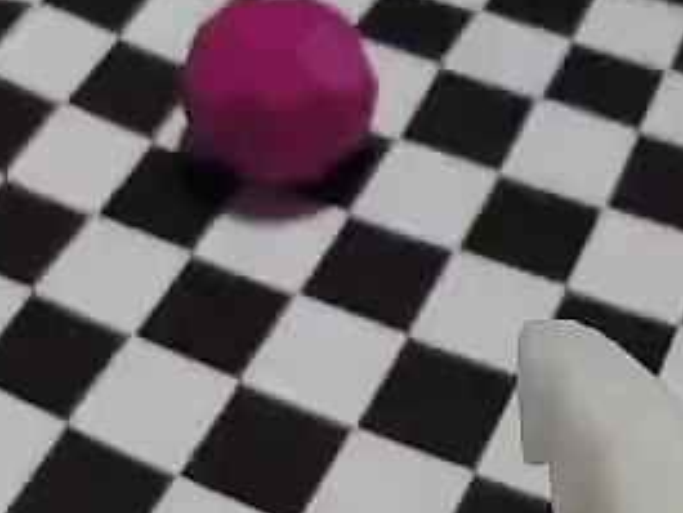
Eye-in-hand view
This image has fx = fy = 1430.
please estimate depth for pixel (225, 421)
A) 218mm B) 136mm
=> A
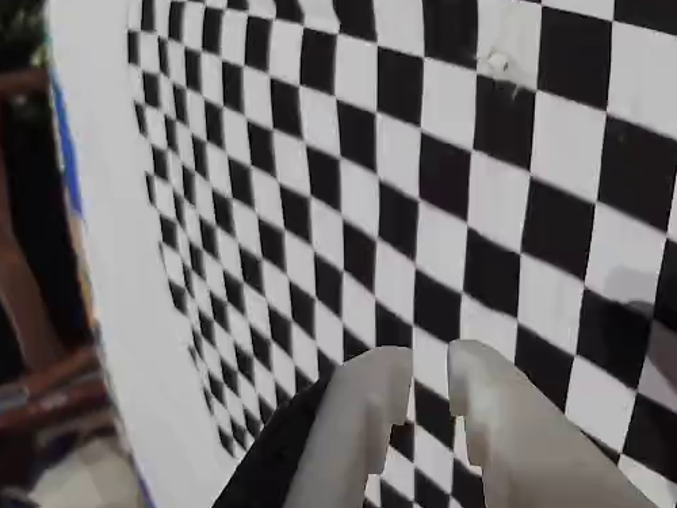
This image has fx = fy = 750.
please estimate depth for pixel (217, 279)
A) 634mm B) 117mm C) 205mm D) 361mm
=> D
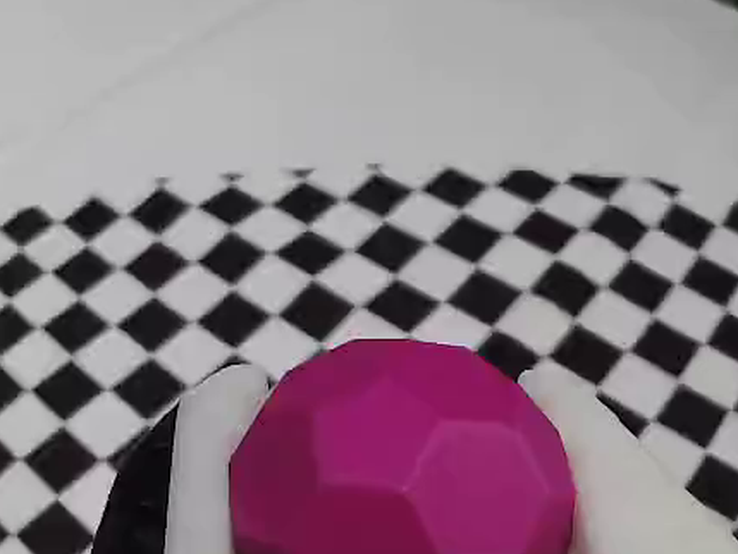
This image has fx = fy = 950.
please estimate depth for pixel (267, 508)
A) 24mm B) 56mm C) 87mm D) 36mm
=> C
